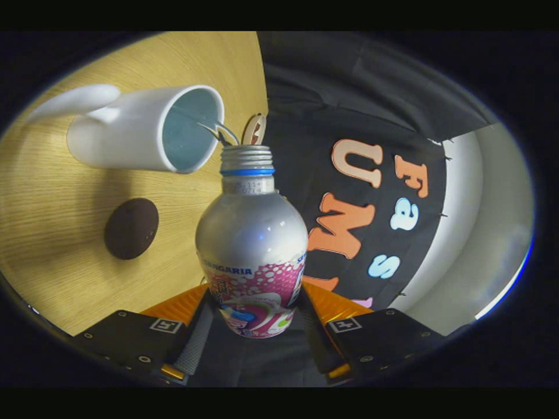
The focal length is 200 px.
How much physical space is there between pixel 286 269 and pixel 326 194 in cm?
86.9

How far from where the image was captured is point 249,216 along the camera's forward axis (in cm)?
8.5

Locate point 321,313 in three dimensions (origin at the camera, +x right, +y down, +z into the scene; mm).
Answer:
(24, 69, 84)

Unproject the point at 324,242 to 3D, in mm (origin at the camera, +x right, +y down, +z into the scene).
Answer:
(207, 193, 897)

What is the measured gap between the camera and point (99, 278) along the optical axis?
15.8cm

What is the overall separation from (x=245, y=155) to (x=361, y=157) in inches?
41.05

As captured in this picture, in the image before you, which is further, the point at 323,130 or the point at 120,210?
the point at 323,130

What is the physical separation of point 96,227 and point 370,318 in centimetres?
27.9

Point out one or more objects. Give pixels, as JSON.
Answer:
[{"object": "cloth", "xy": [430, 183]}]

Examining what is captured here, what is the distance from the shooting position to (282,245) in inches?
3.36

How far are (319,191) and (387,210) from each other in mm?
394

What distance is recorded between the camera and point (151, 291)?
319mm

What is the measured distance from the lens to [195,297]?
0.325ft

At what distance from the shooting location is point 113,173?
16.8 cm

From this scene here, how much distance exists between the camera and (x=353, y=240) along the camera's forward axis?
0.903 metres

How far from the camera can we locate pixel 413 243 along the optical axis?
0.940 meters

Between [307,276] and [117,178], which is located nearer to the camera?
[117,178]

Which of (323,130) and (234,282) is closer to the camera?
(234,282)
